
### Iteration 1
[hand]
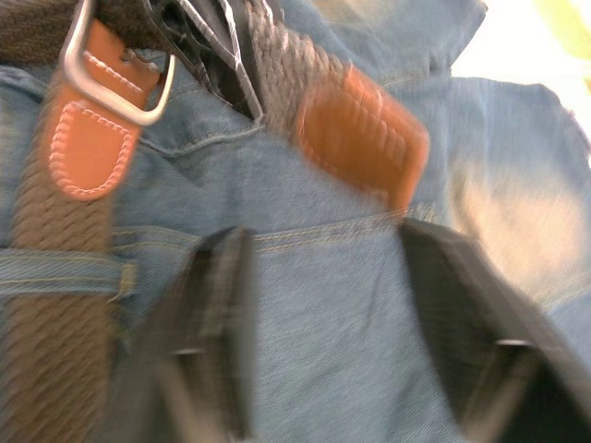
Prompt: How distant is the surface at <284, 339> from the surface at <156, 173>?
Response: about 0.109 m


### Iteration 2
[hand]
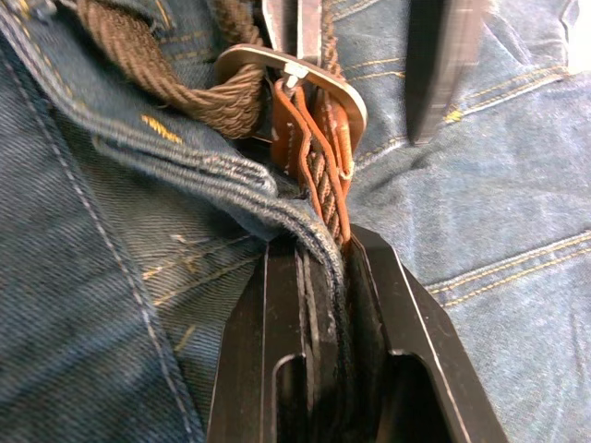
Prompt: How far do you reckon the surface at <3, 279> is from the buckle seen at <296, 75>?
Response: about 0.084 m


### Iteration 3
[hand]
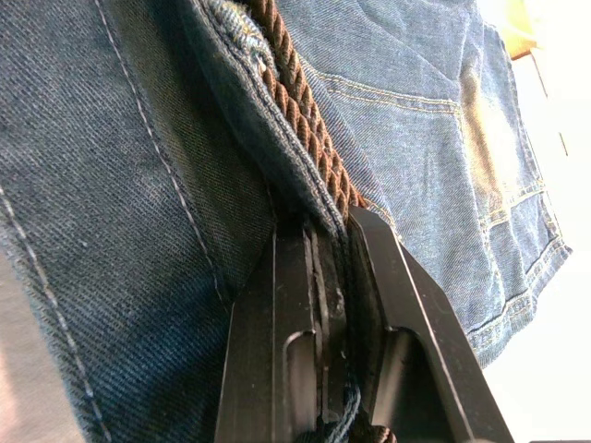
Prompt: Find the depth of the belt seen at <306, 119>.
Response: about 0.087 m

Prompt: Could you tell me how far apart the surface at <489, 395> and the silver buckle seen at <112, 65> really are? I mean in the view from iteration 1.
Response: about 0.132 m

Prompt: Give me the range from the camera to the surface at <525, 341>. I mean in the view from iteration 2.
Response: about 0.156 m

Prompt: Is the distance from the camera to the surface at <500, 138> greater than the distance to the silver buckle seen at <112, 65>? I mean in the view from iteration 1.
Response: yes

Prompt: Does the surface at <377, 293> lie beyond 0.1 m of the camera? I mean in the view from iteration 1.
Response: yes

